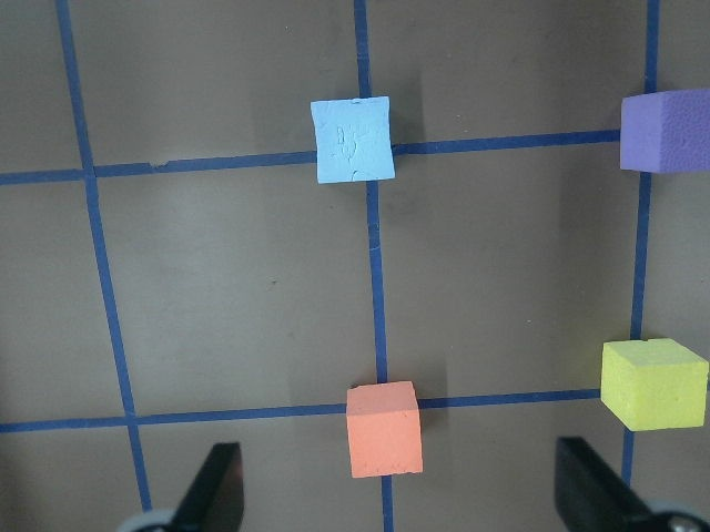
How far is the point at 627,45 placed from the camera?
1.384 ft

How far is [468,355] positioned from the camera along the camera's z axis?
1.581 feet

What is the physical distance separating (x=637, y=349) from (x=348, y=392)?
0.259 m

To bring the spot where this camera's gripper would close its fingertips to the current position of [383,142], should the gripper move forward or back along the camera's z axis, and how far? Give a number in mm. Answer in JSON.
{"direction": "forward", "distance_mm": 224}

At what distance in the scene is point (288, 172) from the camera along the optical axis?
0.447 metres

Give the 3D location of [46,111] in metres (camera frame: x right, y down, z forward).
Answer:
(-0.266, -0.132, 0.438)

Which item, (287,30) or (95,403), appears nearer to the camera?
(287,30)

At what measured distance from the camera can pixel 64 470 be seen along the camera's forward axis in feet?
1.683

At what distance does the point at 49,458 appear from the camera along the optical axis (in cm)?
51.0

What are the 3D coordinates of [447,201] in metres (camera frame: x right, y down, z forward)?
(0.079, -0.057, 0.451)

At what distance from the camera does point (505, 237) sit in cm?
45.8

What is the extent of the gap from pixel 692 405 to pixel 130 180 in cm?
51.2

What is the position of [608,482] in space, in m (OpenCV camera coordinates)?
(0.058, 0.050, 0.118)

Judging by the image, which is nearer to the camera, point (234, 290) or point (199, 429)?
point (234, 290)

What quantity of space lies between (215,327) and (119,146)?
7.06 inches

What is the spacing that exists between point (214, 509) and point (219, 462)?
15 mm

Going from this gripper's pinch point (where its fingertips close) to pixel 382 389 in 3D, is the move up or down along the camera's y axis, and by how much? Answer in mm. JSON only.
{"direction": "down", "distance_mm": 56}

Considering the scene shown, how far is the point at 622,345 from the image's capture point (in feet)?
1.532

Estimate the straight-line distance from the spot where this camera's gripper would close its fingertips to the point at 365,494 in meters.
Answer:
0.394

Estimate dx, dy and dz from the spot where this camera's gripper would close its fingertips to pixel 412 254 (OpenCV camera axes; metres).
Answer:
(0.037, -0.068, 0.302)

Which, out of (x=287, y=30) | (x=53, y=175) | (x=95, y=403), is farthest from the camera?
(x=95, y=403)

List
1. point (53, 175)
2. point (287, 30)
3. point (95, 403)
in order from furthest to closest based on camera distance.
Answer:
point (95, 403) → point (53, 175) → point (287, 30)

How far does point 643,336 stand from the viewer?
0.477 m

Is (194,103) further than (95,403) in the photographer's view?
No

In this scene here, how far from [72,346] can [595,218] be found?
1.613 ft

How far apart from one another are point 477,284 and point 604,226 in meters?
0.121

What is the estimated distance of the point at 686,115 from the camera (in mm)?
375
